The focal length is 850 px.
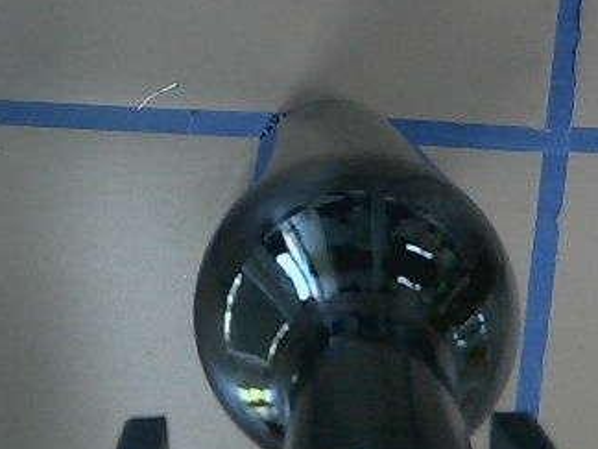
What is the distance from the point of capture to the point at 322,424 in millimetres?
133

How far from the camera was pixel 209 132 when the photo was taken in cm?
33.4

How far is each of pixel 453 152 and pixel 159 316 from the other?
5.36 inches

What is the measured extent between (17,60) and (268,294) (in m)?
0.203

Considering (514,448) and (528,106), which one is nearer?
(514,448)

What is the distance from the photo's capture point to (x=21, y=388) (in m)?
0.362

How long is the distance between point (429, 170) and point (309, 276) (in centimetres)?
3.9

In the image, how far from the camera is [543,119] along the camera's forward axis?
33.3cm

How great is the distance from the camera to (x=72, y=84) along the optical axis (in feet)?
1.081

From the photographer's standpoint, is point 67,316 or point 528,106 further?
point 67,316

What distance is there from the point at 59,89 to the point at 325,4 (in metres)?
0.109

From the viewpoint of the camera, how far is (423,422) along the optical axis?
129 mm

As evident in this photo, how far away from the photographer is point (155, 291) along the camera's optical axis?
0.351 meters

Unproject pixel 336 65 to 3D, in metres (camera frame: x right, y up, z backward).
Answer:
(0.015, 0.062, -0.327)

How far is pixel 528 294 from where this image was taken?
35.1cm

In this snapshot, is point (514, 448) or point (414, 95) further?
point (414, 95)

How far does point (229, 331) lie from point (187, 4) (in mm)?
182

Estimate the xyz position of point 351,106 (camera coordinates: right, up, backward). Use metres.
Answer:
(0.020, 0.044, -0.318)

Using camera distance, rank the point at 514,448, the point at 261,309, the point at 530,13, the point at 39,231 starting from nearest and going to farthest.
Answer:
the point at 514,448 < the point at 261,309 < the point at 530,13 < the point at 39,231

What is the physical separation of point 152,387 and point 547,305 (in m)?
0.165

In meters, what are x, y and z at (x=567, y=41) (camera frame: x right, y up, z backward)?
(0.103, 0.070, -0.325)

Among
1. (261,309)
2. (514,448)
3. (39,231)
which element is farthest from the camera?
(39,231)

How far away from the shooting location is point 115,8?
0.322 metres
